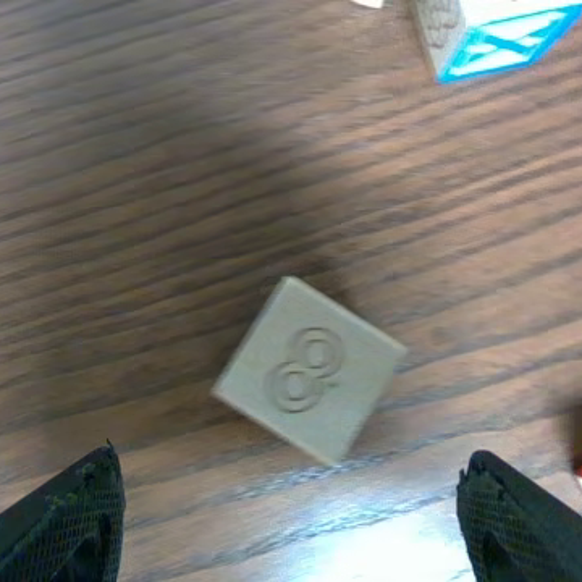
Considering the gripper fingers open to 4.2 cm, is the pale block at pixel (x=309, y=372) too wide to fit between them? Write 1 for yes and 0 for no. 0
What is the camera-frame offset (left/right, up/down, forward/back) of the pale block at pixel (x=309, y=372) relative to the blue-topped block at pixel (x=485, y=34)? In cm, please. left: 4.5, down: 8.1, back: 2.1
